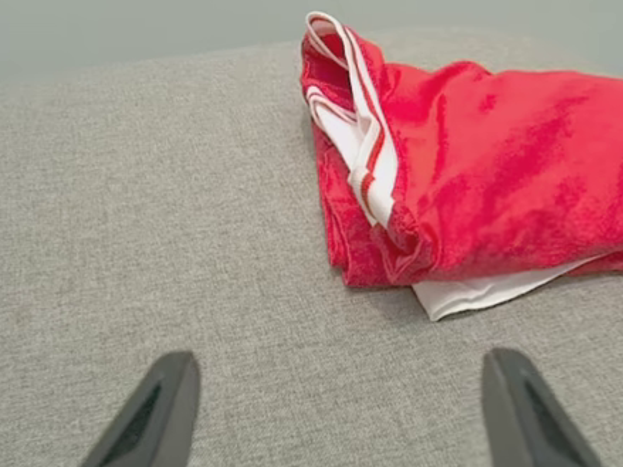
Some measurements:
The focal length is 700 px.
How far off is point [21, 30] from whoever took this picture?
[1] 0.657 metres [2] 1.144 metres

[1] 0.657 metres

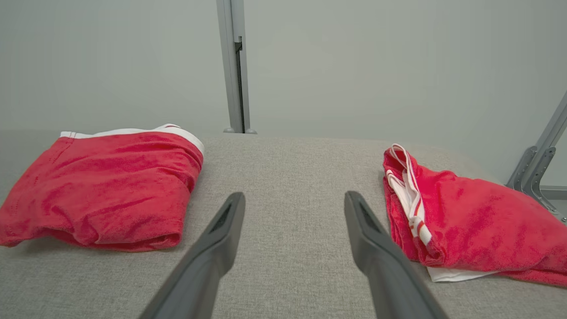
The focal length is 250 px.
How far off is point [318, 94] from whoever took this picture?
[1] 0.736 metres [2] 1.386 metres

[1] 0.736 metres

